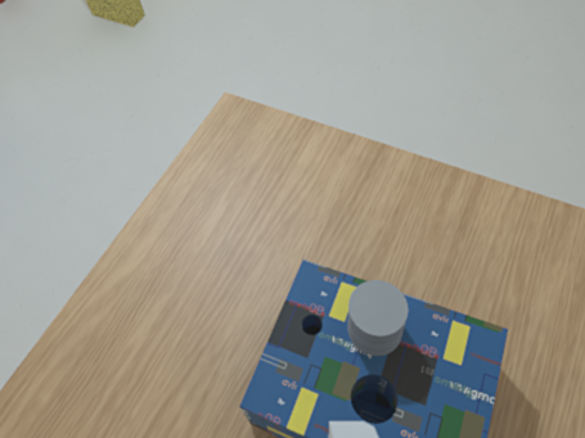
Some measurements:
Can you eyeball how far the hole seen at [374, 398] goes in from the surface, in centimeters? about 5.7 cm
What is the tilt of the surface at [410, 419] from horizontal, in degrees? about 0 deg
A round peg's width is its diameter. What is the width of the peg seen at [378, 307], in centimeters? about 4.9 cm
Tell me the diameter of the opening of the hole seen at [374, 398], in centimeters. about 4.0 cm
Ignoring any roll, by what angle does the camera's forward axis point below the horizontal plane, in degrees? about 59 deg
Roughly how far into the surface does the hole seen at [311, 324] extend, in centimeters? about 3.0 cm
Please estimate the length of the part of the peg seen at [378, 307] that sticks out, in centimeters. about 5.4 cm
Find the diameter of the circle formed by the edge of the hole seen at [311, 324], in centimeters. about 2.0 cm
